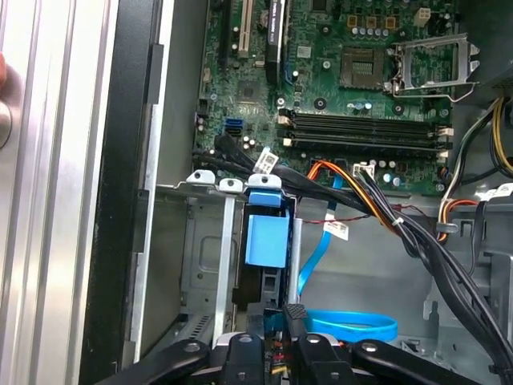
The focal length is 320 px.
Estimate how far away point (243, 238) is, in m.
0.172
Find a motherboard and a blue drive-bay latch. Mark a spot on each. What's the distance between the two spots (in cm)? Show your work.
Motherboard: pixel (300, 74), depth ≈ 31.3 cm
Blue drive-bay latch: pixel (268, 232), depth ≈ 16.7 cm
Difference in the image plane ≈ 14.4 cm
Depth difference = 31.3 − 16.7 = 14.6 cm
Straight-line distance = √(difference in the image plane² + depth difference²) = √(14.4² + 14.6²) = 20.5 cm
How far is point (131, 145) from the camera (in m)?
0.157
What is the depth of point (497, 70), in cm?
25.2
